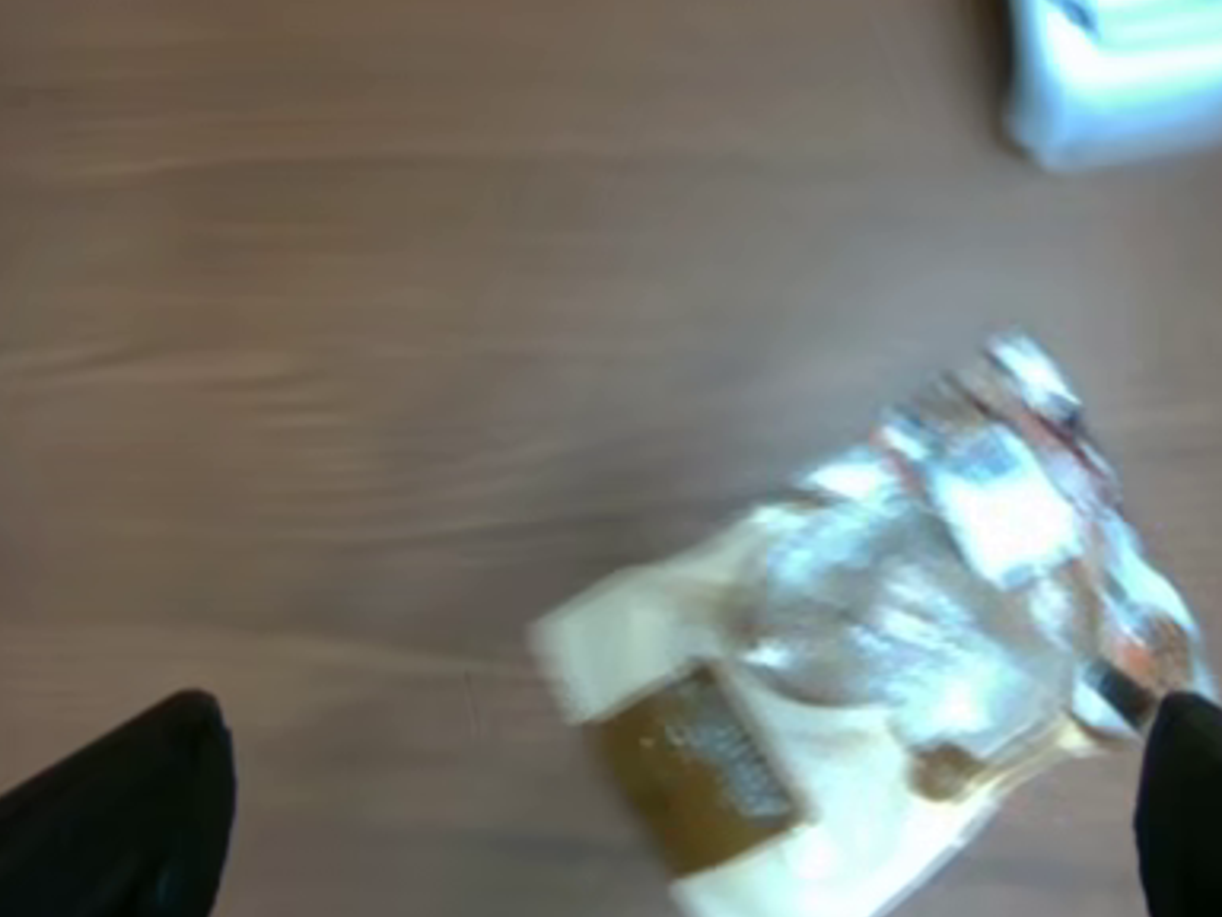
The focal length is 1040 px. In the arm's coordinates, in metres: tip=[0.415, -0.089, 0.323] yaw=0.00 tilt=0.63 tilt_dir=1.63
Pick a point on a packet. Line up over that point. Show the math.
Packet: pixel (914, 638)
Spot straight below the gripper: (698, 612)
Error right in the picture ≈ 0.082 m
Error up in the picture ≈ -0.008 m
Picture right, in the arm's axes = (cos(yaw), sin(yaw)) = (cos(0.00), sin(0.00)) = (1.000, 0.000)
Picture up, in the arm's axes = (-sin(yaw), cos(yaw)) = (0.000, 1.000)
Move = error right × picture right + error up × picture up = 0.082 × (1.000, 0.000) + (-0.008) × (0.000, 1.000) = (0.082, -0.008) m
New position = tip + move = (0.415, -0.089) + (0.082, -0.008) = (0.497, -0.097) m
Distance to move = √(0.082² + (-0.008)²) = 0.082 m
Lined up to begin with (within 0.02 m)? 0.082 ≥ 0.02, so no
